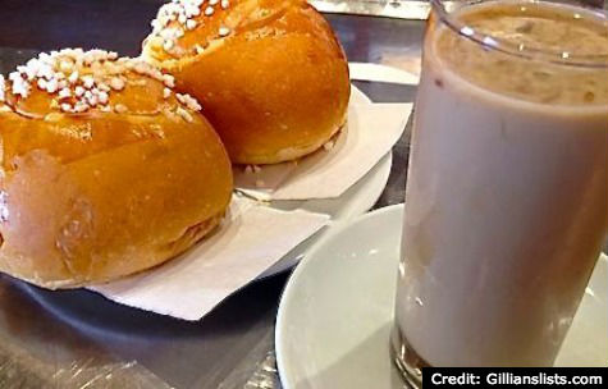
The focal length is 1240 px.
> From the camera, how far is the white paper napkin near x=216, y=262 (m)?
0.512 meters
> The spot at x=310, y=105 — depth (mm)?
572 millimeters
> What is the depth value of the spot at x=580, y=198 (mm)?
415 millimeters
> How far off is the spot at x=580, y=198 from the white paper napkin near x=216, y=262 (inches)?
6.4 inches
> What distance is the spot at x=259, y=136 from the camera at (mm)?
569 millimeters
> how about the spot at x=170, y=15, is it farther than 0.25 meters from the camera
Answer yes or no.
yes
